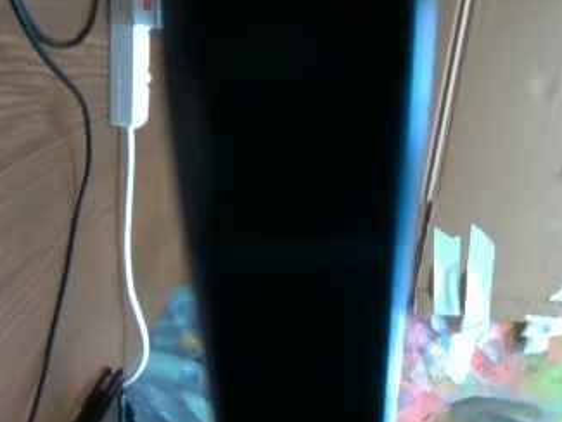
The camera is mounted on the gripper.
**Question:** Identify whichever of the surface at [452, 40] and the surface at [137, 57] lies farther from the camera. Tell me briefly.
**Answer:** The farther one is the surface at [452, 40].

**Question:** How far from the surface at [16, 400] is the surface at [535, 121]? Tell me briefly.
**Answer:** About 35.0 inches apart.

**Question:** What's the camera's distance to the surface at [161, 249]? Tell me briefly.
**Answer:** Around 34.3 inches.

**Question:** how far away is the surface at [514, 165] from the surface at [137, 57]
Tell me briefly.
**Answer:** Looks like 27.6 inches.

